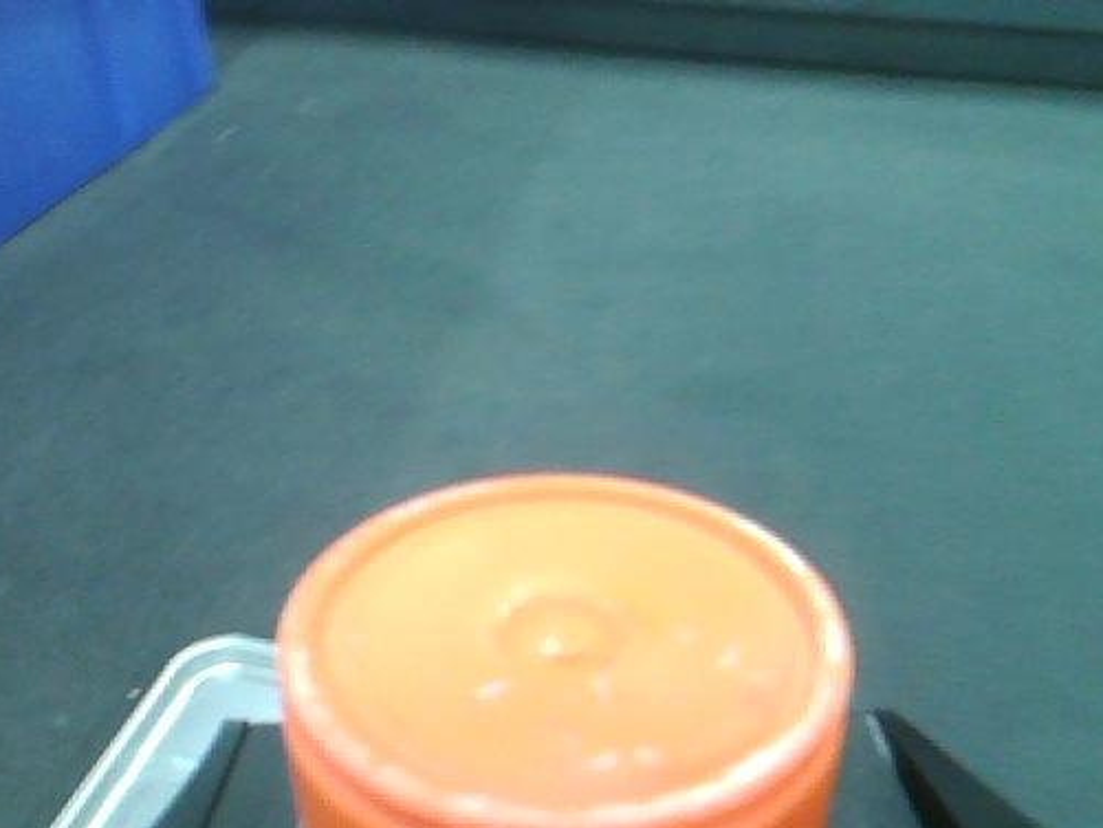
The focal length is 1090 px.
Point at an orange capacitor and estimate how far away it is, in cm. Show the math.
Location: (564, 727)
Edges: (291, 765), (839, 765)
Apparent span = 839 - 291 = 548 px
True span ~ 3.6 cm
Distance from the camera = focal length * true span / apparent span = 1090 * 3.6 / 548 = 7.2 cm
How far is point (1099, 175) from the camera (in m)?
0.702
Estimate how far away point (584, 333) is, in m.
0.551
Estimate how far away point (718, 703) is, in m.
0.074
